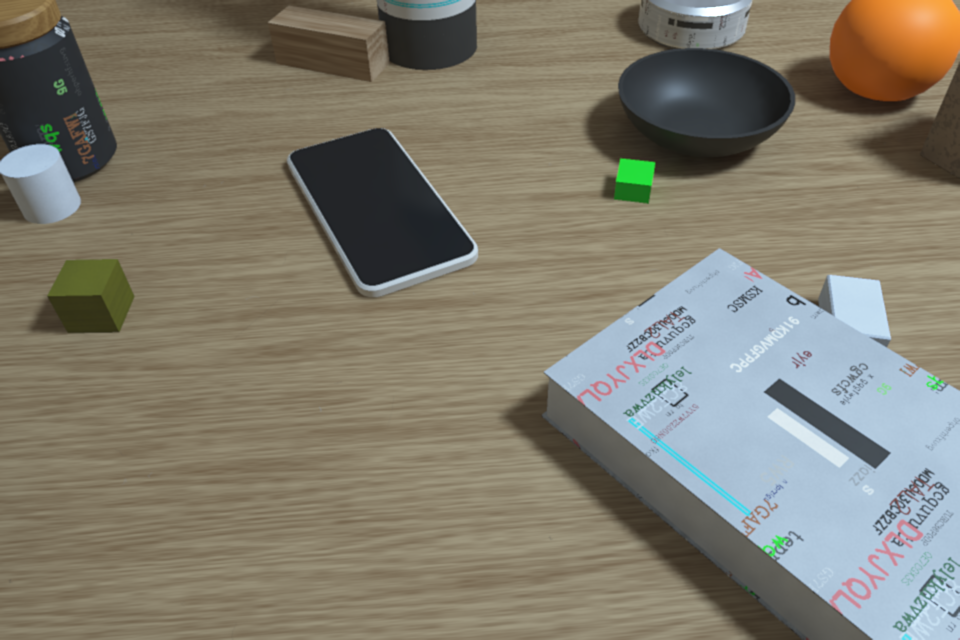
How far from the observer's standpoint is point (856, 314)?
0.405 m

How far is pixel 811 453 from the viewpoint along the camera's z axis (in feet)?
1.090

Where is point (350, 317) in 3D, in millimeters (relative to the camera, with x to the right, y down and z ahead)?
(-70, -1, 439)

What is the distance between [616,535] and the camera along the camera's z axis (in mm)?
344

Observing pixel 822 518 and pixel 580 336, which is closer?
pixel 822 518

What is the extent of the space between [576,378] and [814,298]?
16.3 centimetres

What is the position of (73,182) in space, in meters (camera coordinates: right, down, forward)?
(-0.265, -0.090, 0.531)

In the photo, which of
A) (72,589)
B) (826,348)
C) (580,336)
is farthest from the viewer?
(580,336)

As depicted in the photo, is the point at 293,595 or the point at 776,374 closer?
the point at 293,595

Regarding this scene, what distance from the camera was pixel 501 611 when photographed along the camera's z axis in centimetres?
32.2

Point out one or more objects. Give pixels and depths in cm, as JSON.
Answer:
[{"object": "cylinder", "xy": [40, 183], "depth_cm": 48.3}, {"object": "bowl", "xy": [705, 100], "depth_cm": 57.3}]

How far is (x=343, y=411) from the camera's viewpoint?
1.292 feet

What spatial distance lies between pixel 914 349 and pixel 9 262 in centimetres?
50.3

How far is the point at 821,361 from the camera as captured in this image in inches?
14.43

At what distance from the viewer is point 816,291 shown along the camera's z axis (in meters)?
0.445

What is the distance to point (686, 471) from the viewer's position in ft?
1.074

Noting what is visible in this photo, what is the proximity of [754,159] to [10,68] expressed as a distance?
1.493 ft
